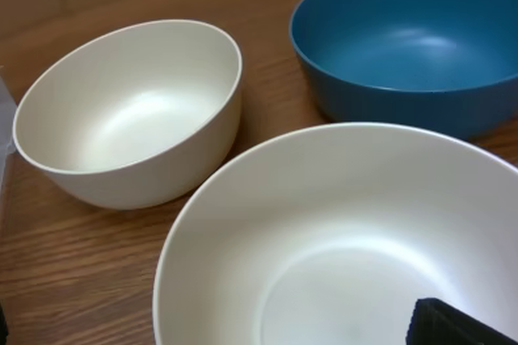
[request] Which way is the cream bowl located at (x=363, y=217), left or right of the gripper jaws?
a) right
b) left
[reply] a
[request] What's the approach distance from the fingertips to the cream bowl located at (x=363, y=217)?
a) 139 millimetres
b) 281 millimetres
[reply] a
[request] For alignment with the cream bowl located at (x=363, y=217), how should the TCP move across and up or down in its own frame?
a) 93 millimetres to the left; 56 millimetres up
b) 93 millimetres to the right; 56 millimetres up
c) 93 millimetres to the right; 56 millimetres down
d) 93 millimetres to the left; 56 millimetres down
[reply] c
